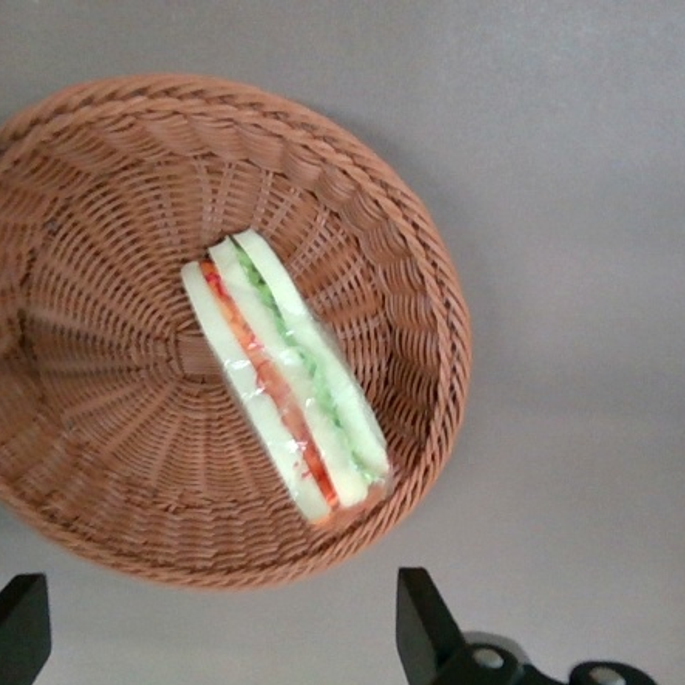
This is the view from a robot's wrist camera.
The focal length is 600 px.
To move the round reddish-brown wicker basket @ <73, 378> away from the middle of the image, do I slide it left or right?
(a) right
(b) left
(b)
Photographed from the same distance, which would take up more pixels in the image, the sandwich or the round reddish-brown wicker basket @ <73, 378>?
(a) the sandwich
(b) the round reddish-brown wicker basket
(b)
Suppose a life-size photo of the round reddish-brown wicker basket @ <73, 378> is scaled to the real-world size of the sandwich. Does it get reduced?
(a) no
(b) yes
(b)
